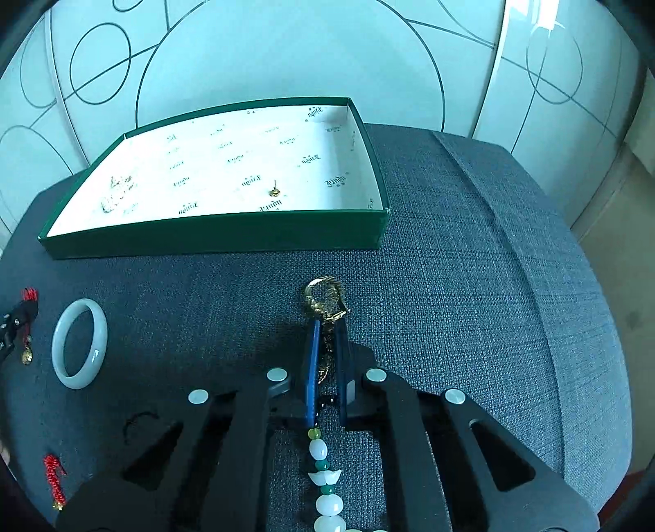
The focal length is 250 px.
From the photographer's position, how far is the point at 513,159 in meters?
0.28

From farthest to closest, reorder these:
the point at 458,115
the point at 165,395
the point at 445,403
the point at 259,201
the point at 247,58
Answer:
1. the point at 458,115
2. the point at 247,58
3. the point at 259,201
4. the point at 165,395
5. the point at 445,403

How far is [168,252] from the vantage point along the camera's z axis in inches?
6.05

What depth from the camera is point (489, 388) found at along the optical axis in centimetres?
10.8

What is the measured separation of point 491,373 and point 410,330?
0.06 m

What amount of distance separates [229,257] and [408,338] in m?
0.12

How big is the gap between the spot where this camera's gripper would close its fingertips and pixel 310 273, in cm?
3.9

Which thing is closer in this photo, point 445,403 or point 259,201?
point 445,403

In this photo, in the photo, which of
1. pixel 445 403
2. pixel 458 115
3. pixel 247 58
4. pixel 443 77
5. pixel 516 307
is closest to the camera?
pixel 445 403

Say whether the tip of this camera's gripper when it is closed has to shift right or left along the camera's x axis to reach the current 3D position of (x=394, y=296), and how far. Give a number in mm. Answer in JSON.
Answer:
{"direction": "right", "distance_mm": 38}

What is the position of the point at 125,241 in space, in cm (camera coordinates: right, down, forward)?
(-14.6, -1.7, 13.9)

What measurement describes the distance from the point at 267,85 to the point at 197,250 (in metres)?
0.26

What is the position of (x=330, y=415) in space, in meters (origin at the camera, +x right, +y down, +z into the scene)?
(0.001, 0.071, 0.103)

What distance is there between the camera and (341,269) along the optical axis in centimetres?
15.3

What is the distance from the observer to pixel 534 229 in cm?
18.9

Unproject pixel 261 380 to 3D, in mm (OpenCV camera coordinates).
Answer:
(-21, 38, 73)

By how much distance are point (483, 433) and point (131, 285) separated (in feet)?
0.68

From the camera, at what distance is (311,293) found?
14.2cm

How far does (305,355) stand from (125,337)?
12.4 cm

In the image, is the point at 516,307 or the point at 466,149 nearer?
the point at 516,307

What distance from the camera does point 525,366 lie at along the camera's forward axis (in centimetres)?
11.3

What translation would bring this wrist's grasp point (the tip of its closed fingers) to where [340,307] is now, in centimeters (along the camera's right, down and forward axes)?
(0.6, -1.3, 0.8)

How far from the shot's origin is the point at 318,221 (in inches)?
5.41

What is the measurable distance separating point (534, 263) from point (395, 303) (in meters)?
0.14

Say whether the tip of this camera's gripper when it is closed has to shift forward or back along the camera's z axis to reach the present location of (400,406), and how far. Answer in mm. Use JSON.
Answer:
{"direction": "back", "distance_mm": 67}

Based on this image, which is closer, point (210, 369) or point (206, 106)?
point (210, 369)

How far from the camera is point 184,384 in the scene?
0.11 meters
